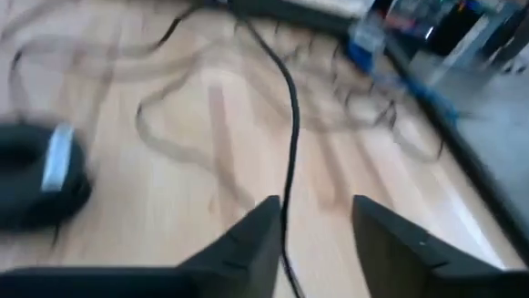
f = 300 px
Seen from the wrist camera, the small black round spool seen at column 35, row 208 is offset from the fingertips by 15 cm left.
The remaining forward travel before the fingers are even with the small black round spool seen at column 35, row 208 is 4 cm.
